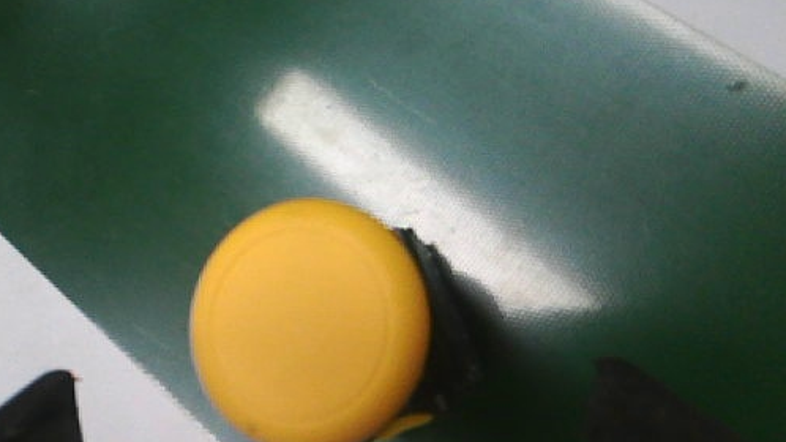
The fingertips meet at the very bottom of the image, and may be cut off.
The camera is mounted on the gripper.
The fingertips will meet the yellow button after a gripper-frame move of 0.6cm left, 1.5cm up and 0.6cm forward.
